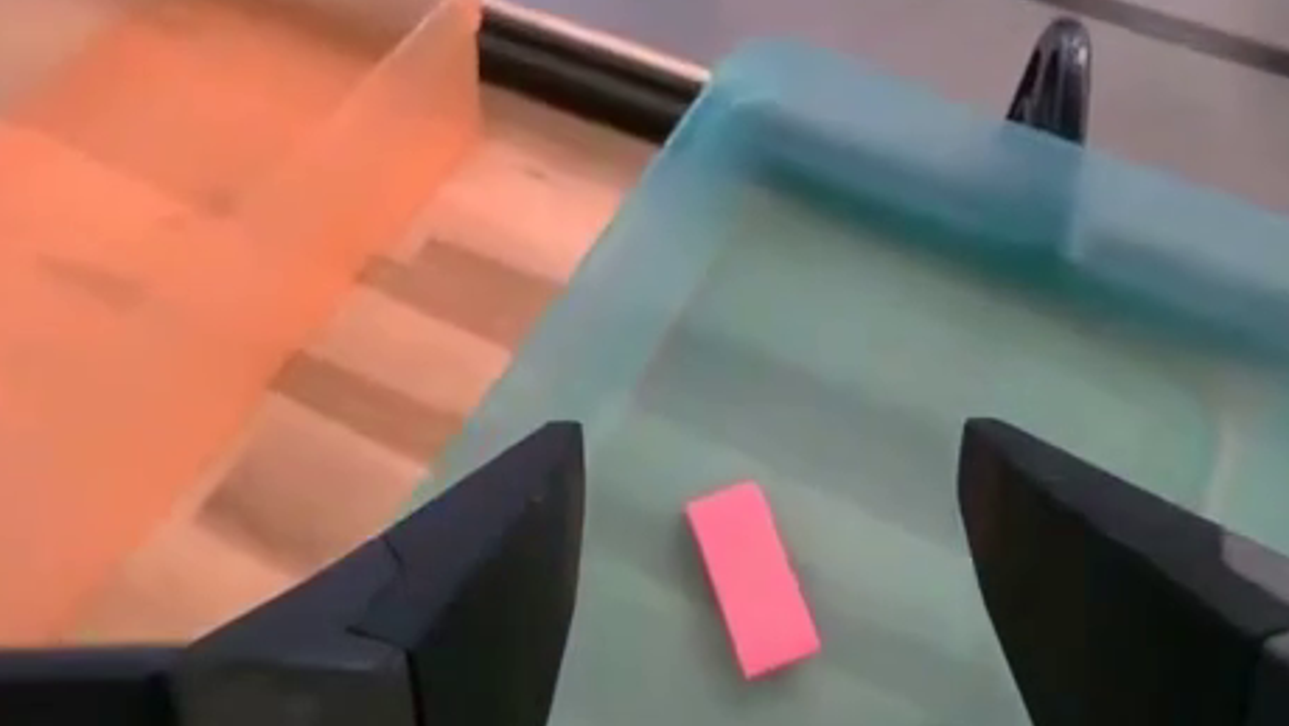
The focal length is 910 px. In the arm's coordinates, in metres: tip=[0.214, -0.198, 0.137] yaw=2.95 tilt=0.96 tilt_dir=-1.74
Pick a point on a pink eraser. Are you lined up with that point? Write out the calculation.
Pink eraser: at (749, 576)
Where the gripper would land, going straight down: (750, 703)
Offset right in the image ≈ 0.000 m
Offset up in the image ≈ 0.031 m
Image right, in the arm's axes = (cos(yaw), sin(yaw)) = (cos(2.95), sin(2.95)) = (-0.982, 0.190)
Image up, in the arm's axes = (-sin(yaw), cos(yaw)) = (-0.190, -0.982)
Move = offset right * image right + offset up * image up = 0.000 * (-0.982, 0.190) + 0.031 * (-0.190, -0.982) = (-0.006, -0.030) m
Target = tip + move = (0.214, -0.198) + (-0.006, -0.030) = (0.208, -0.228) m
Length of the move = sqrt((-0.006)^2 + (-0.030)^2) = 0.031 m
Lined up (within 0.02 m)? 0.031 >= 0.02, so no
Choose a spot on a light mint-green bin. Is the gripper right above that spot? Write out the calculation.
Light mint-green bin: at (1242, 301)
Where the gripper would land, going straight down: (750, 703)
Offset right in the image ≈ 0.143 m
Offset up in the image ≈ 0.101 m
Image right, in the arm's axes = (cos(yaw), sin(yaw)) = (cos(2.95), sin(2.95)) = (-0.982, 0.190)
Image up, in the arm's axes = (-sin(yaw), cos(yaw)) = (-0.190, -0.982)
Move = offset right * image right + offset up * image up = 0.143 * (-0.982, 0.190) + 0.101 * (-0.190, -0.982) = (-0.160, -0.072) m
Target = tip + move = (0.214, -0.198) + (-0.160, -0.072) = (0.054, -0.270) m
Length of the move = sqrt((-0.160)^2 + (-0.072)^2) = 0.175 m
Lined up (within 0.02 m)? 0.175 >= 0.02, so no
